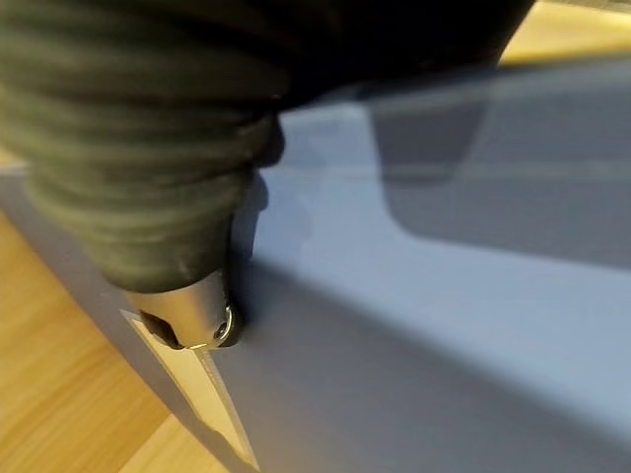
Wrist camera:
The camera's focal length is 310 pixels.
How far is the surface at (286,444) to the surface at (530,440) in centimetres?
13.0 cm.
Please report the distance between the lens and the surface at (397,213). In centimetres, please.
6.4 cm.
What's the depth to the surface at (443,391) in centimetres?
8.2 cm.
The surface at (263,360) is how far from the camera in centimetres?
13.3 cm.
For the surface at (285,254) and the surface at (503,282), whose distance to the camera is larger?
The surface at (285,254).
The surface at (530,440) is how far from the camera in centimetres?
7.5 cm.
